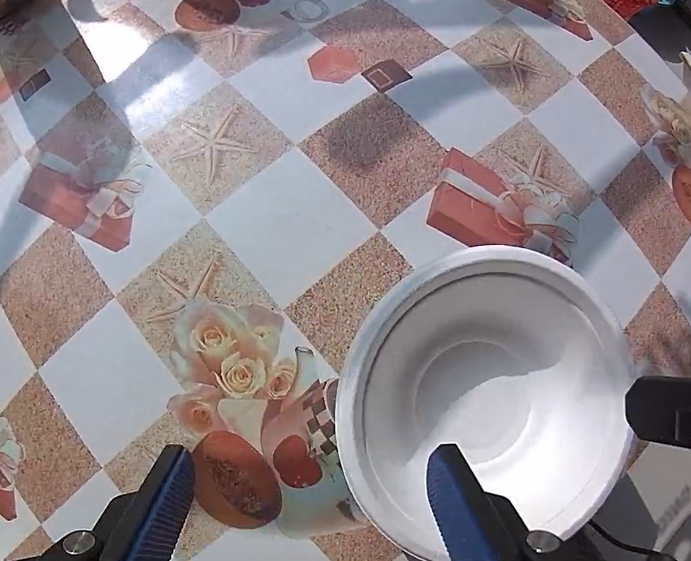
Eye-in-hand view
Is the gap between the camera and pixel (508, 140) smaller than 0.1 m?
No.

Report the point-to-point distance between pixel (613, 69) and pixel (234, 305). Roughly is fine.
0.31 m.

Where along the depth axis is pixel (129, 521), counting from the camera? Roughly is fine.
0.07 m.

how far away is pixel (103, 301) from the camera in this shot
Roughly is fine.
0.21 m.

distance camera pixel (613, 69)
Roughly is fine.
0.26 m.

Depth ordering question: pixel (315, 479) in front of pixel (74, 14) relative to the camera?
Yes.

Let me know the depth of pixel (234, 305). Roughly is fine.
0.22 m.

